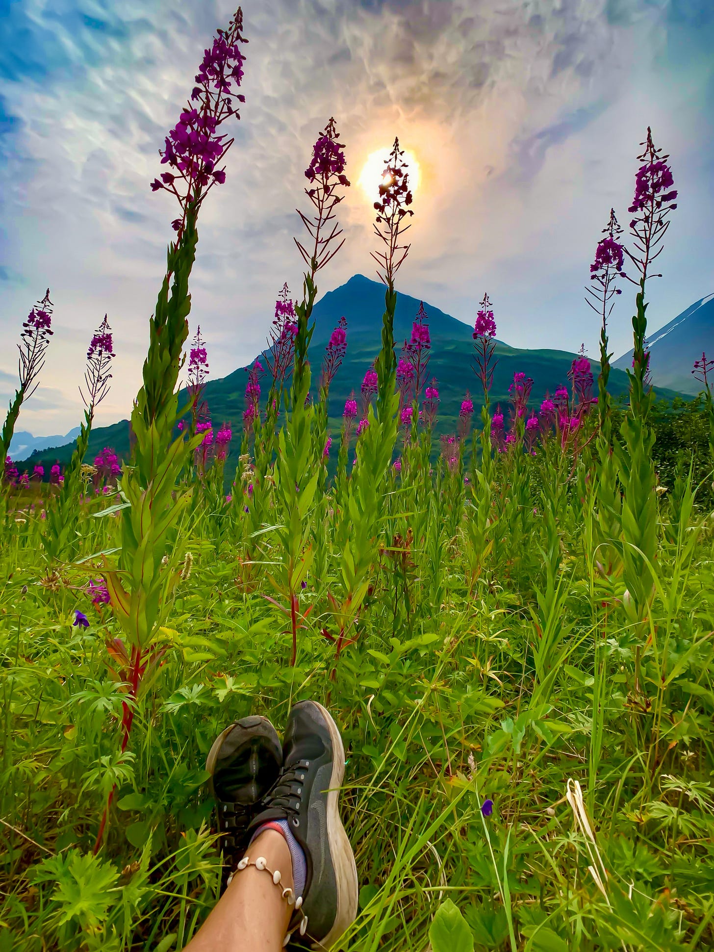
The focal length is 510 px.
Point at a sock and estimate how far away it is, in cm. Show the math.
Location: (293, 850)
Edges: (271, 820), (304, 888)
Apparent size = sqrt((304 - 271)^2 + (888 - 820)^2) = 76 px
Actual size ≈ 7.5 cm
Depth = focal length * actual size / apparent size = 510 * 7.5 / 76 = 50.3 cm
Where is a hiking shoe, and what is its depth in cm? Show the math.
Location: (315, 822)
Edges: (302, 701), (328, 946)
Apparent size = sqrt((328 - 302)^2 + (946 - 701)^2) = 246 px
Actual size ≈ 25.8 cm
Depth = focal length * actual size / apparent size = 510 * 25.8 / 246 = 53.5 cm
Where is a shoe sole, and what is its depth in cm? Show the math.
Location: (339, 841)
Edges: (320, 705), (339, 937)
Apparent size = sqrt((339 - 320)^2 + (937 - 705)^2) = 233 px
Actual size ≈ 22.8 cm
Depth = focal length * actual size / apparent size = 510 * 22.8 / 233 = 49.9 cm
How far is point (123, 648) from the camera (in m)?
0.49
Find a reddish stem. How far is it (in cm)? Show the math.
Location: (125, 734)
Edges: (96, 854), (140, 648)
Apparent size = sqrt((140 - 96)^2 + (854 - 648)^2) = 211 px
Actual size ≈ 20.1 cm
Depth = focal length * actual size / apparent size = 510 * 20.1 / 211 = 48.6 cm
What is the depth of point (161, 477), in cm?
50.5
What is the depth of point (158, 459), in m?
0.50
